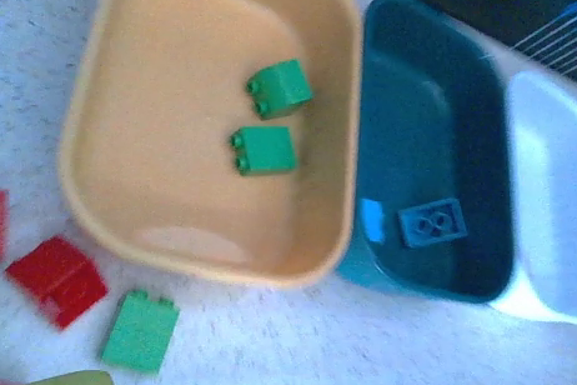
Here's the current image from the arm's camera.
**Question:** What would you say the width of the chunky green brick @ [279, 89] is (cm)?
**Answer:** 4.2cm

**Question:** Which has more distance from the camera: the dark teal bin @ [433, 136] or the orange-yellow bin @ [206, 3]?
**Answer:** The dark teal bin

